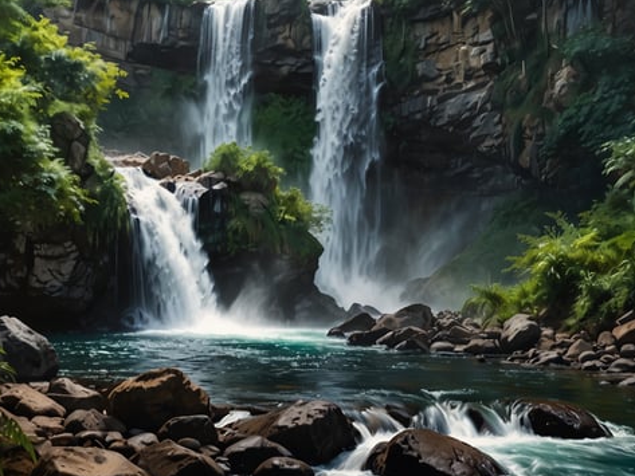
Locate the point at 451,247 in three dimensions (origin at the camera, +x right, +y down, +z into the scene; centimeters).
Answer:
(637, 44, 3522)

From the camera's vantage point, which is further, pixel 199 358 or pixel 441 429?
pixel 199 358

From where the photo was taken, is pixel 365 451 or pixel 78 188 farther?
pixel 78 188

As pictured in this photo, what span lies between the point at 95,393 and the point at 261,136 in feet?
88.7

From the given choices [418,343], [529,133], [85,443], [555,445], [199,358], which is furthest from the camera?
[529,133]

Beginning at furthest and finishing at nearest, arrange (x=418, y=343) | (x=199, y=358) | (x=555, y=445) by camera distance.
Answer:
(x=418, y=343) > (x=199, y=358) > (x=555, y=445)

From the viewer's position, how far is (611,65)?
83.6 ft

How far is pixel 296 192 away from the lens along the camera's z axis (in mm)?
27648

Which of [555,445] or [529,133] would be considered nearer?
[555,445]

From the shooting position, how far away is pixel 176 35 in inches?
1397

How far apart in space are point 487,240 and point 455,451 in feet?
83.9

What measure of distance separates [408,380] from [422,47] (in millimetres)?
23357

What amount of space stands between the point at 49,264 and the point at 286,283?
31.1ft

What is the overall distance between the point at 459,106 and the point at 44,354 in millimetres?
24692

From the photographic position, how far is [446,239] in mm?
35610

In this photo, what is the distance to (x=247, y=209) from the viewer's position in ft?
84.8

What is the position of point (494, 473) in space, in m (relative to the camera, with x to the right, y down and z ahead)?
(1.63, 2.17, 6.87)

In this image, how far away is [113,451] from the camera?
242 inches

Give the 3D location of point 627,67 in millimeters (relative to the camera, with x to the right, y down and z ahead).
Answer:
(10402, -5729, 24975)

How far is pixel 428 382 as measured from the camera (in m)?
11.7

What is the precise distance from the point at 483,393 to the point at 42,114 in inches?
556

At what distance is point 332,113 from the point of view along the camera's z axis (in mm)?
33789

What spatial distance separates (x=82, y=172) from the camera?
2036cm
